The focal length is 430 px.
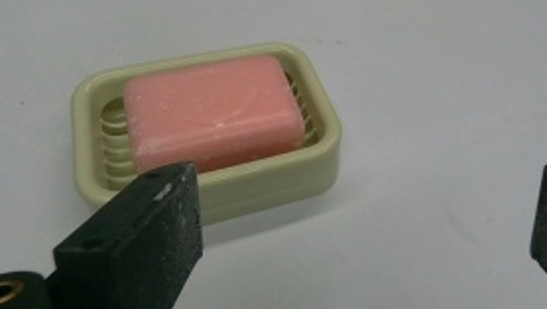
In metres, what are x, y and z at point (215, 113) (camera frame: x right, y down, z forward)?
(-0.025, -0.019, 0.197)

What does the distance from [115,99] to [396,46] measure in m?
0.185

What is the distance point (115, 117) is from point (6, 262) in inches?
3.32

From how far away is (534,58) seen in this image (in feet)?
0.946

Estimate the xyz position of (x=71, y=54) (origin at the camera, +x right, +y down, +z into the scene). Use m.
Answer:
(-0.126, -0.063, 0.286)

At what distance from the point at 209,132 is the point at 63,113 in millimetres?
111

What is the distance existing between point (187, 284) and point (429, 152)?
147 millimetres

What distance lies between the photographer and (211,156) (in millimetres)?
193

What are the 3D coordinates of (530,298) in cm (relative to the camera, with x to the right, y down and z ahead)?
(12.1, 6.8, 18.7)

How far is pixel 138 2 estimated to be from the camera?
1.046 feet

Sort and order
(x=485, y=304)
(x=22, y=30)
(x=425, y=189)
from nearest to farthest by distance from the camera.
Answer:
(x=485, y=304) → (x=425, y=189) → (x=22, y=30)

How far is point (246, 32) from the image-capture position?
301 mm

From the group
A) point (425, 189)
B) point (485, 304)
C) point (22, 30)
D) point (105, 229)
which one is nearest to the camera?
point (105, 229)

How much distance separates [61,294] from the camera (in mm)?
68

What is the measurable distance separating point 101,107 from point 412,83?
184 millimetres

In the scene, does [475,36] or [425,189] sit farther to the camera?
[475,36]

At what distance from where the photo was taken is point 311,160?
0.653ft

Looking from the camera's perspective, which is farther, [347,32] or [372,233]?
[347,32]

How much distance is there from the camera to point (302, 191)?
214 millimetres

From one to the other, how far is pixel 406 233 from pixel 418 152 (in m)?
0.053

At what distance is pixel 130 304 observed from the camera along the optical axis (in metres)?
0.070

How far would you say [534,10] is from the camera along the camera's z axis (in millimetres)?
323

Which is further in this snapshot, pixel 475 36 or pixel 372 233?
pixel 475 36
